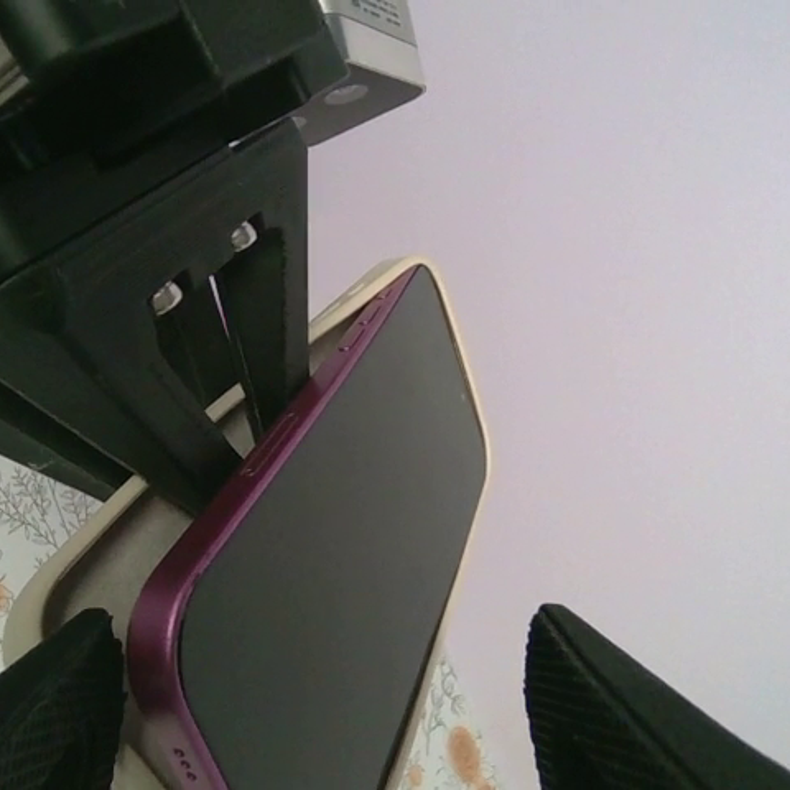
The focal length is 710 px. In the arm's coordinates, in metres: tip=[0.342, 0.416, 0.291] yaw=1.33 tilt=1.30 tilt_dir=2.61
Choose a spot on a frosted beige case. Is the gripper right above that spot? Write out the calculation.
Frosted beige case: pixel (92, 575)
Where the gripper would land: (271, 675)
Offset right in the image ≈ -0.023 m
Offset up in the image ≈ 0.012 m
Image right, in the arm's axes = (cos(yaw), sin(yaw)) = (cos(1.33), sin(1.33)) = (0.238, 0.971)
Image up, in the arm's axes = (-sin(yaw), cos(yaw)) = (-0.971, 0.238)
Move = offset right · image right + offset up · image up = -0.023 · (0.238, 0.971) + 0.012 · (-0.971, 0.238) = (-0.017, -0.019) m
Goal = tip + move = (0.342, 0.416) + (-0.017, -0.019) = (0.325, 0.397) m
Distance to move = √((-0.017)² + (-0.019)²) = 0.025 m
Lined up (within 0.02 m)? 0.025 ≥ 0.02, so no
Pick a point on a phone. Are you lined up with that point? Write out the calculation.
Phone: pixel (295, 593)
Where the gripper would land: (271, 675)
Offset right in the image ≈ 0.003 m
Offset up in the image ≈ 0.013 m
Image right, in the arm's axes = (cos(yaw), sin(yaw)) = (cos(1.33), sin(1.33)) = (0.238, 0.971)
Image up, in the arm's axes = (-sin(yaw), cos(yaw)) = (-0.971, 0.238)
Move = offset right · image right + offset up · image up = 0.003 · (0.238, 0.971) + 0.013 · (-0.971, 0.238) = (-0.012, 0.006) m
Goal = tip + move = (0.342, 0.416) + (-0.012, 0.006) = (0.330, 0.422) m
Distance to move = √((-0.012)² + 0.006²) = 0.013 m
Lined up (within 0.02 m)? 0.013 < 0.02, so yes
